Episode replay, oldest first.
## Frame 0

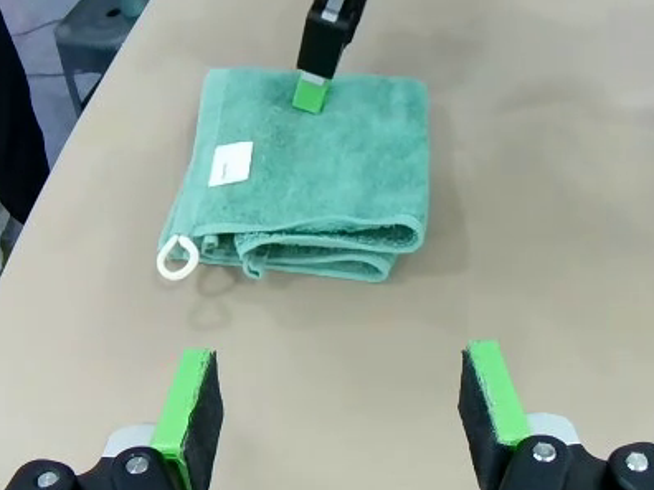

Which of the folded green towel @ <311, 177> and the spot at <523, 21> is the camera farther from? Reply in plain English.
Of the folded green towel @ <311, 177> and the spot at <523, 21>, the one sitting further away is the spot at <523, 21>.
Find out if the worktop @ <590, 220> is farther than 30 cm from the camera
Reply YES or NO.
YES
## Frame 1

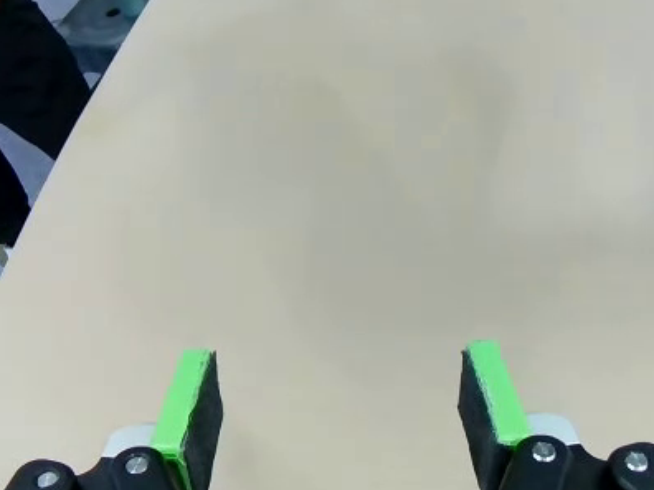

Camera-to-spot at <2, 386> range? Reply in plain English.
From the lens, the spot at <2, 386> is about 37.1 cm away.
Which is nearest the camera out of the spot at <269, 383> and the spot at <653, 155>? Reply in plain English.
Of the spot at <269, 383> and the spot at <653, 155>, nearest the camera position is the spot at <269, 383>.
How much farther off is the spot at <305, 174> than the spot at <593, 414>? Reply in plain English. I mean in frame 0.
The spot at <305, 174> is more remote from the camera than the spot at <593, 414> by 6.8 cm.
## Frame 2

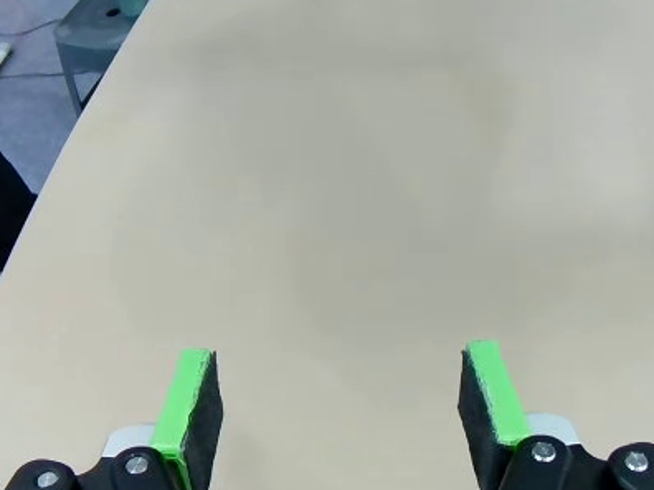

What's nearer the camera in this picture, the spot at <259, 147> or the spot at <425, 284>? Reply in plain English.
Out of the spot at <259, 147> and the spot at <425, 284>, closest to the camera is the spot at <425, 284>.
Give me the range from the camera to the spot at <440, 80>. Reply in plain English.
From the lens, the spot at <440, 80> is about 49.5 cm away.
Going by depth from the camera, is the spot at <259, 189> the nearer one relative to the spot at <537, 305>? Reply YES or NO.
NO
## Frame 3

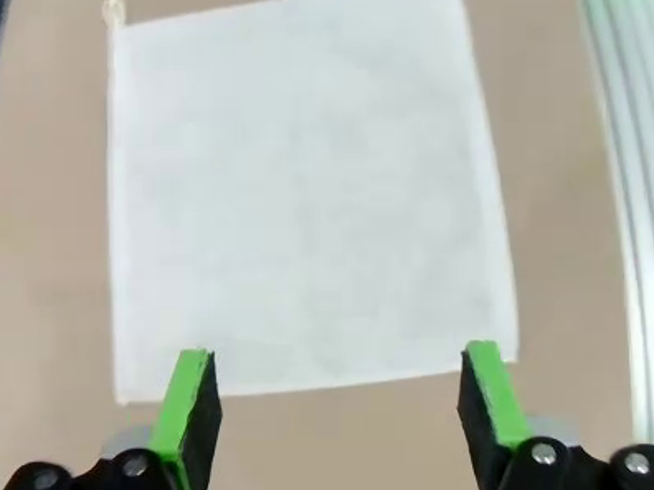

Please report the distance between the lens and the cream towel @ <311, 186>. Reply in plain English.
From the viewpoint of this photo, the cream towel @ <311, 186> is 50.1 cm away.
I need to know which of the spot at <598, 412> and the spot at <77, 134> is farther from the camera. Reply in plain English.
Between the spot at <598, 412> and the spot at <77, 134>, the greater distance from the camera belongs to the spot at <77, 134>.
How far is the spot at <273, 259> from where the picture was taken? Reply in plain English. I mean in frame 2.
The camera sees the spot at <273, 259> at a depth of 41.3 cm.
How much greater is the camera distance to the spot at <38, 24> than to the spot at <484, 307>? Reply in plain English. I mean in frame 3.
Relative to the camera, the spot at <38, 24> is deeper than the spot at <484, 307> by 8.1 cm.
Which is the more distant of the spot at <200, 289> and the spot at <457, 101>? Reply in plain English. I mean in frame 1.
Of the spot at <200, 289> and the spot at <457, 101>, the one with the larger depth is the spot at <457, 101>.
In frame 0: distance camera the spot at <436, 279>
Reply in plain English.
Looking through the camera, the spot at <436, 279> is about 39.9 cm away.
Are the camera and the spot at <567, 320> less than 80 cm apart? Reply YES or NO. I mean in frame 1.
YES
